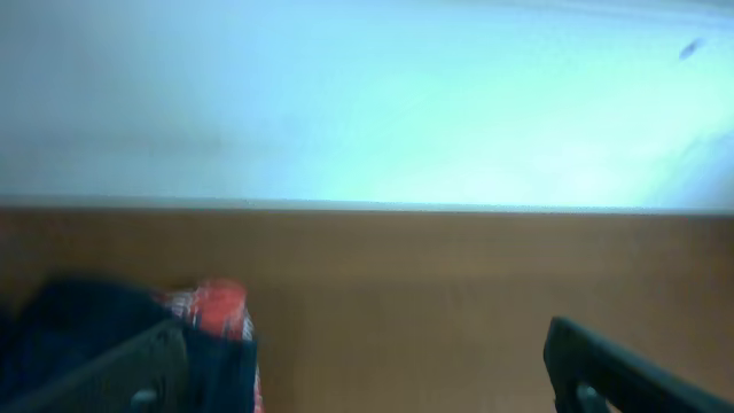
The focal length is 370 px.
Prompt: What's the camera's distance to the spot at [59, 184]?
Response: 56.7 cm

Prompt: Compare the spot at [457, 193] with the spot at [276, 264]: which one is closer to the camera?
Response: the spot at [276, 264]

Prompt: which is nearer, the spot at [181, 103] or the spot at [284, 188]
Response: the spot at [181, 103]

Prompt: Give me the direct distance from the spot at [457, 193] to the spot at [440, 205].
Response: 4.0 cm

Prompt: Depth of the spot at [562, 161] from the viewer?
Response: 64.4 cm

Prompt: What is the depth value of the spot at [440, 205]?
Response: 69.7 cm

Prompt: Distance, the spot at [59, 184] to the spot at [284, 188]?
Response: 34.2 cm

